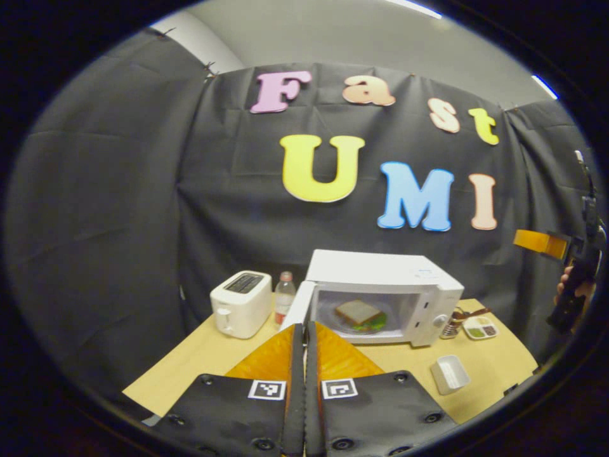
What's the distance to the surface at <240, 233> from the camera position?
About 83.5 cm
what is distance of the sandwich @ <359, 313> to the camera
About 60.4 cm
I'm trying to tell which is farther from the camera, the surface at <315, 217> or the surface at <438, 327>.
The surface at <315, 217>
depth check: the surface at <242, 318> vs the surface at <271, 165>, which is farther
The surface at <271, 165>
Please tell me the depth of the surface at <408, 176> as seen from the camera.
About 78.0 cm
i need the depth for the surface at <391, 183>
About 79.6 cm
